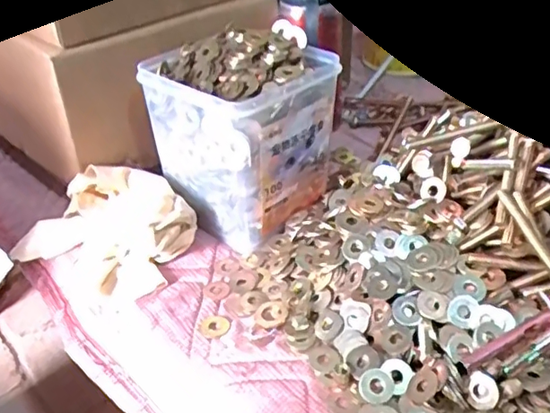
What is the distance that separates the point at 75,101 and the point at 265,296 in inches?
9.90

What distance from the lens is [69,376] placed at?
3.163 ft

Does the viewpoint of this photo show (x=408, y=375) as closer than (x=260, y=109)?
Yes

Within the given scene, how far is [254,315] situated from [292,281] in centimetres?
4.8

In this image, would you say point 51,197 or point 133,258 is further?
point 51,197

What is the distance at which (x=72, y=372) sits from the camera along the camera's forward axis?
96.2 cm

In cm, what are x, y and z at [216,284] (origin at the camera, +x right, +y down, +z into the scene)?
(-5.3, 7.1, 51.0)

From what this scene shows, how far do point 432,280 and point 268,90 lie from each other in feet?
0.708

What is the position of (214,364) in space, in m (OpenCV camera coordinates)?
(-0.048, 0.125, 0.443)

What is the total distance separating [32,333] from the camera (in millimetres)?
1040

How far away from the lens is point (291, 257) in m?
0.513

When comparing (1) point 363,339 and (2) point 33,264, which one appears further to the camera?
(2) point 33,264

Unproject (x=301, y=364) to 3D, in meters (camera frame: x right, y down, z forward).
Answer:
(0.021, 0.123, 0.436)

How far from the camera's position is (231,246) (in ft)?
1.819

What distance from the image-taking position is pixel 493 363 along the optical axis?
40.1 centimetres

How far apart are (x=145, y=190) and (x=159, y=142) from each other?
52 millimetres

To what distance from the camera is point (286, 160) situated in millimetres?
524

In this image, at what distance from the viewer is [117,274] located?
51.2 centimetres

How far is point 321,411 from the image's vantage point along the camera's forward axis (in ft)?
1.324

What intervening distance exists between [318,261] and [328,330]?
0.224 feet

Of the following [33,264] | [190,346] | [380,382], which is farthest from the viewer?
[33,264]

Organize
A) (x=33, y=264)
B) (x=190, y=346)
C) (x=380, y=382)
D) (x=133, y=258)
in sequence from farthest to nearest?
(x=33, y=264) > (x=133, y=258) > (x=190, y=346) > (x=380, y=382)

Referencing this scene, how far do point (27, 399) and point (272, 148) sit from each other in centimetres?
74.8
